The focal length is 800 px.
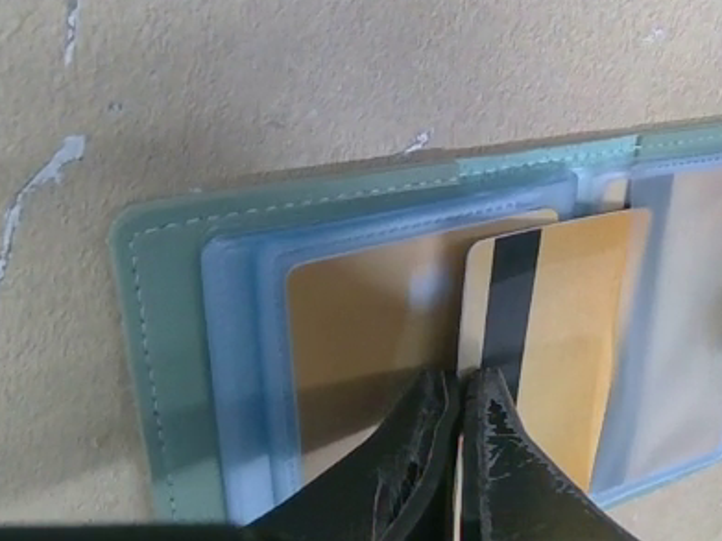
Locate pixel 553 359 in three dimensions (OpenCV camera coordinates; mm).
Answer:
(43, 20, 172)

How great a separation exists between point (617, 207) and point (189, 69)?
0.093 metres

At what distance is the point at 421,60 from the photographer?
13.2 centimetres

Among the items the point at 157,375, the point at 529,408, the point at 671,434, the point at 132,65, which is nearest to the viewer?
the point at 132,65

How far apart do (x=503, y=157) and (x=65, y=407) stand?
8.5 cm

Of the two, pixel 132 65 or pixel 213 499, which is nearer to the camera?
pixel 132 65

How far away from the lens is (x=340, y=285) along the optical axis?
0.145 meters

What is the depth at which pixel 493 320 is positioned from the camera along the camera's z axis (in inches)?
6.32

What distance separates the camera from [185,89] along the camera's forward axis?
121 mm

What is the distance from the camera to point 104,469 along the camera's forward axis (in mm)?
144

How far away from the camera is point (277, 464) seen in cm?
15.6

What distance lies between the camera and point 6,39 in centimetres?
10.9

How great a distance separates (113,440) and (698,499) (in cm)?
18.0

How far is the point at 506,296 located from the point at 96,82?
3.31 inches

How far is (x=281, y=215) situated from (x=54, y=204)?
0.033 m

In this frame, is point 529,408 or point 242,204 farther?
point 529,408

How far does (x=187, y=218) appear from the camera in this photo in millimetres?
129

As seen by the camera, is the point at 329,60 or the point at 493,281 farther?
the point at 493,281

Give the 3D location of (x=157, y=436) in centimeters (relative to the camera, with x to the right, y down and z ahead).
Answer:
(-3.4, 2.8, 14.4)

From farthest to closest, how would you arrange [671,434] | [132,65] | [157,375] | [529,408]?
[671,434] > [529,408] > [157,375] > [132,65]

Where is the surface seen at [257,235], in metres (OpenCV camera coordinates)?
(-0.016, -0.006, 0.134)

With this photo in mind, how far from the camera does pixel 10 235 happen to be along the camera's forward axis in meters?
0.120
